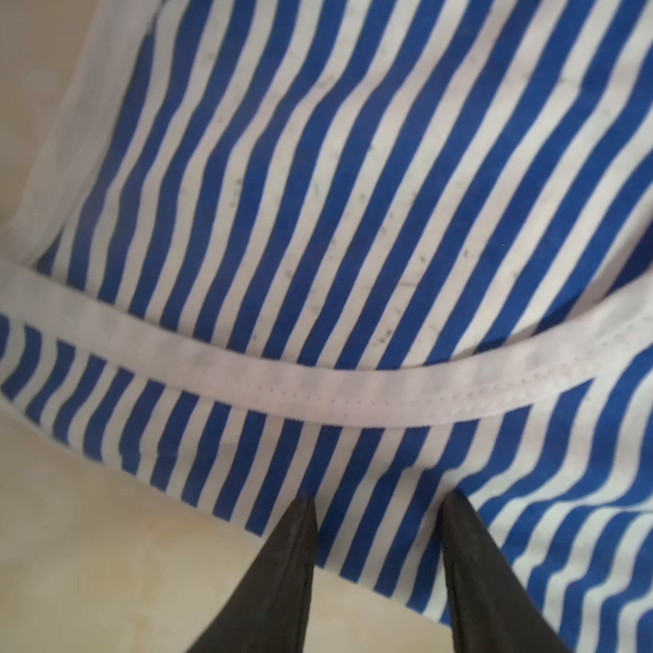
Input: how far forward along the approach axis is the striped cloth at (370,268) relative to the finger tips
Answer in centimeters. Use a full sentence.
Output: For the fingertips to be even with the striped cloth at (370,268), the arm must advance 1.7 centimeters.
